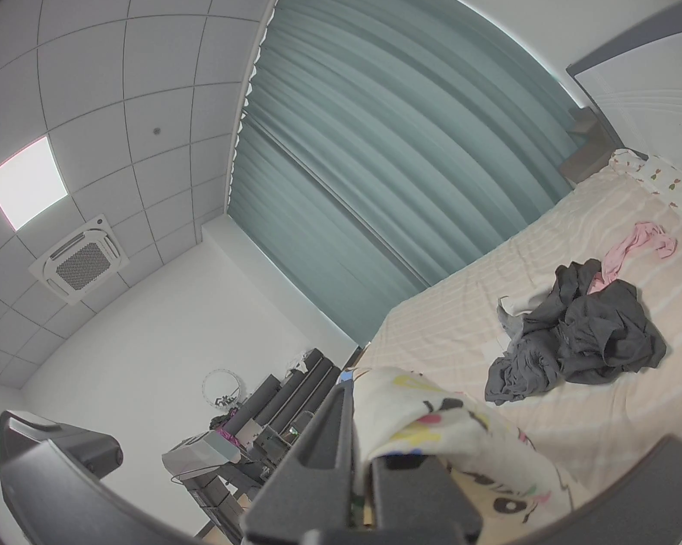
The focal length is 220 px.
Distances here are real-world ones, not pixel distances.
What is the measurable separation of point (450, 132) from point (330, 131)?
930 mm

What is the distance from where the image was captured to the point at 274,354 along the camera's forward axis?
2.950 metres

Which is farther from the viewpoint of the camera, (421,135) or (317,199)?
(317,199)

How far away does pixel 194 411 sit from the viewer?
7.276 ft

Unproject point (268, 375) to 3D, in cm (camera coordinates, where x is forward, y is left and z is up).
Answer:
(279.8, 98.6, -138.1)

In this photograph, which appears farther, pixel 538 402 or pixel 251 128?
pixel 251 128

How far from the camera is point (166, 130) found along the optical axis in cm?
147.4

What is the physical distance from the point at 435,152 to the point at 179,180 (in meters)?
2.534

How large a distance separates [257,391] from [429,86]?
127.87 inches

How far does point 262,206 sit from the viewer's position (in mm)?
2648

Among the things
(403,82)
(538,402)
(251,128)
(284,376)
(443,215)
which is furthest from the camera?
(284,376)

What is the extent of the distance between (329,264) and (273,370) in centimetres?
165.8

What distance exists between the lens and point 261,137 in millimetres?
2022

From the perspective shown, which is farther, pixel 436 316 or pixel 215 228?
pixel 215 228

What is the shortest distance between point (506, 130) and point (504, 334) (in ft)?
3.952

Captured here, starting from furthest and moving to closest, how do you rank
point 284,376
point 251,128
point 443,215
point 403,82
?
point 284,376, point 251,128, point 443,215, point 403,82

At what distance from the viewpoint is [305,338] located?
2970 millimetres

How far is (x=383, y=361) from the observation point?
4.193 ft

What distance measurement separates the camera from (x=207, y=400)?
92.30 inches

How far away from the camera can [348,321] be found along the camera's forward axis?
298.7 cm

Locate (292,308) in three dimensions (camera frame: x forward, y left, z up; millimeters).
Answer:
(3064, 680, -504)

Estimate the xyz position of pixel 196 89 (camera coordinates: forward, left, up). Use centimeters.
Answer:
(138.1, 128.3, 156.9)

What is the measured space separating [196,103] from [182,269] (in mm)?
2285
